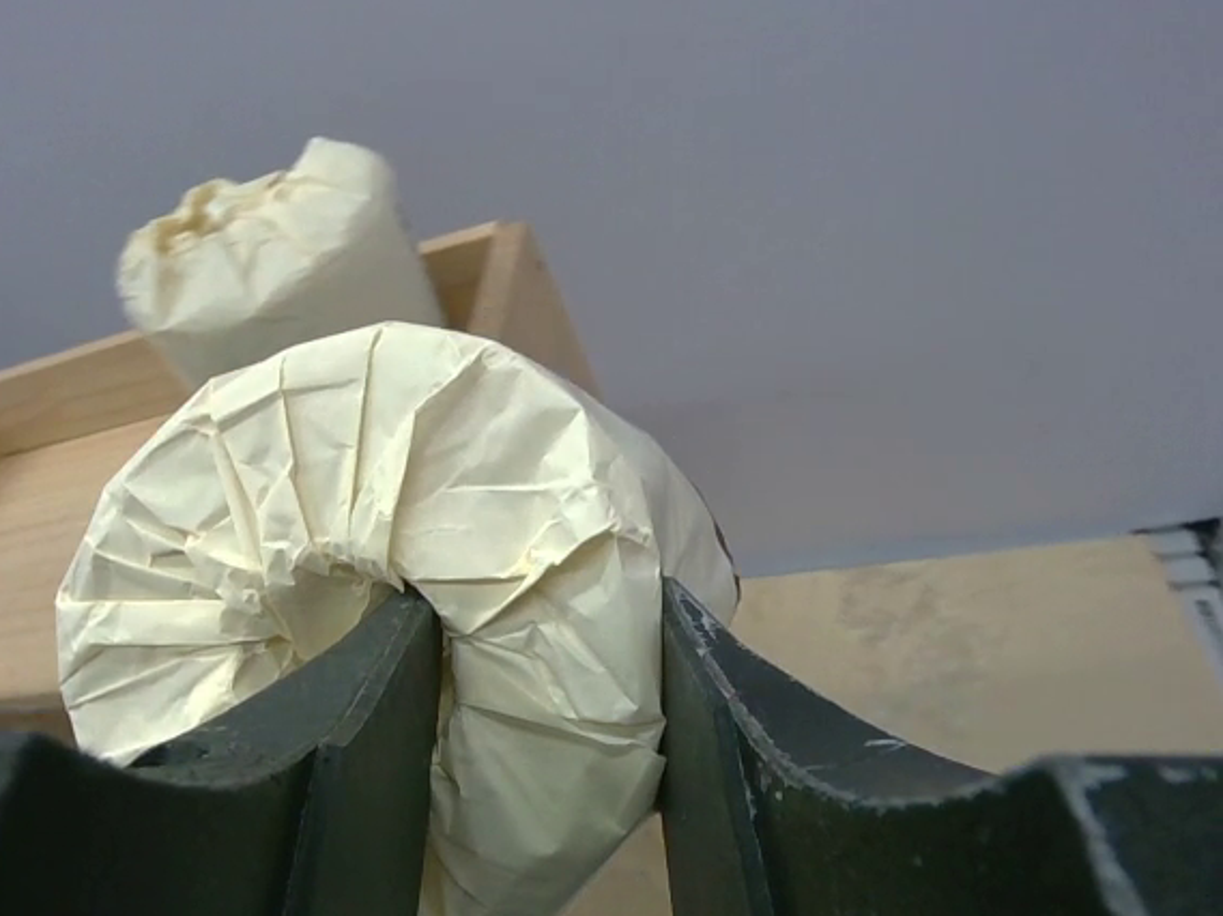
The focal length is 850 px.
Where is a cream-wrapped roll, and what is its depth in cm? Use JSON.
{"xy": [375, 461], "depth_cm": 13.1}
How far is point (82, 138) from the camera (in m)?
0.592
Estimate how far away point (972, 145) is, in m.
0.508
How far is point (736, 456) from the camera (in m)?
0.722
